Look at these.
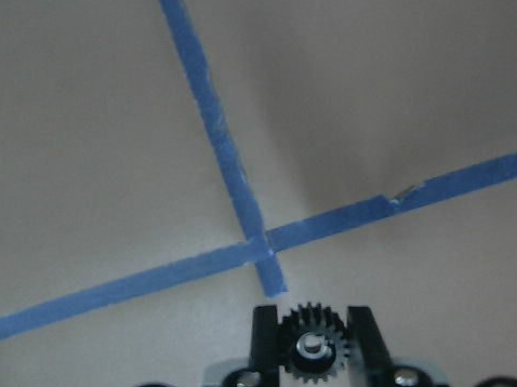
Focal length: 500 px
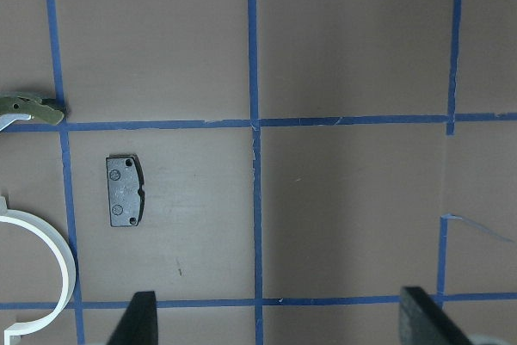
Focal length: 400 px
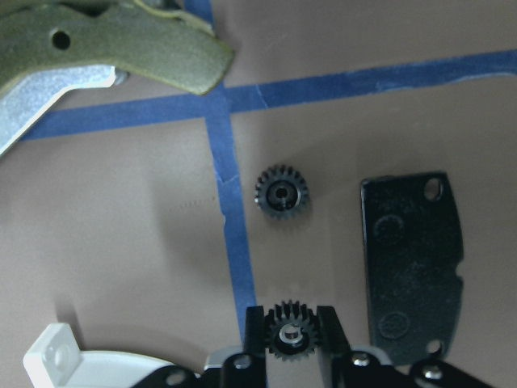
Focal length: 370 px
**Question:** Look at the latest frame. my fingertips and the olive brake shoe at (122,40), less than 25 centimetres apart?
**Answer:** yes

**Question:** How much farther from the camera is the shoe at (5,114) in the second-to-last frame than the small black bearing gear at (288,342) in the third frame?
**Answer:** 32.6 centimetres

